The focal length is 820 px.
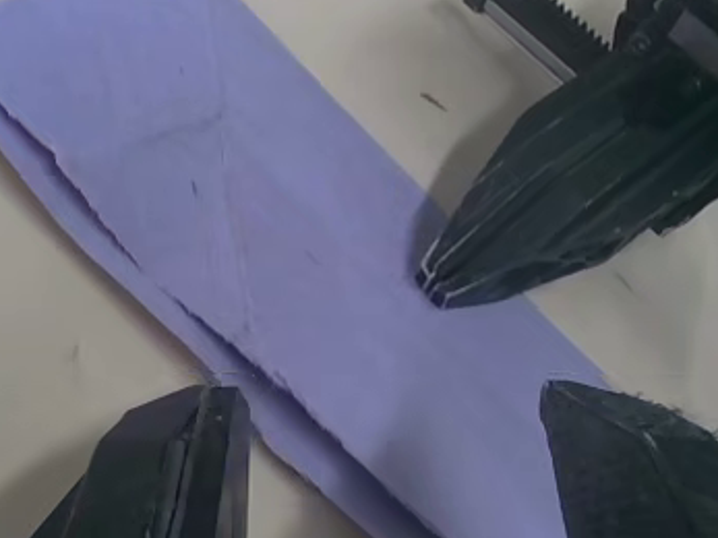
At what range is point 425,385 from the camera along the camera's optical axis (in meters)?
0.132

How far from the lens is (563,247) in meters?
0.152

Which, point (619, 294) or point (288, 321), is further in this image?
point (619, 294)

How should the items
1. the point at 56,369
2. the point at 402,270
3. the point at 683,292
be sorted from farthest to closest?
the point at 683,292, the point at 402,270, the point at 56,369

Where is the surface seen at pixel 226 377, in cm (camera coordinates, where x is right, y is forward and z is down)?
(-1.9, 11.4, 1.5)

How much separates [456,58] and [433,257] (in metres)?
0.079

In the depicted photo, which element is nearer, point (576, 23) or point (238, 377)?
point (238, 377)

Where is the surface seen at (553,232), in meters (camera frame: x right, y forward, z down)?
(0.035, 0.152, -0.006)

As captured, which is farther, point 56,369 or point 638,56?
point 638,56

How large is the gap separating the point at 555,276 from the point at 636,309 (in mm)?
44

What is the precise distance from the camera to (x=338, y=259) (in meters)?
0.138

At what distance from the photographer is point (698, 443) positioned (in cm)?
7.6

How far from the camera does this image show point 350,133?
16.1 cm

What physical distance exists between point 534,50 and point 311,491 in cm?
12.7

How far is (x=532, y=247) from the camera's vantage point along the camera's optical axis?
0.151 m

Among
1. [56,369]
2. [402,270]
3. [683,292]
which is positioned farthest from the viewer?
[683,292]

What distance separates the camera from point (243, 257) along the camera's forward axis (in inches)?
4.93

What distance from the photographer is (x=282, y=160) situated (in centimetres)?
14.4

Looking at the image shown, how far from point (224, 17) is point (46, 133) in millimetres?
53

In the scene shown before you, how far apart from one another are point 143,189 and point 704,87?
11.2cm

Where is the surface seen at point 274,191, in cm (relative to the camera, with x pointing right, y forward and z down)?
(-1.4, 13.8, -1.3)

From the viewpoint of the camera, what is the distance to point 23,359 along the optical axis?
10.5 cm

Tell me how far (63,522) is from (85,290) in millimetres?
53
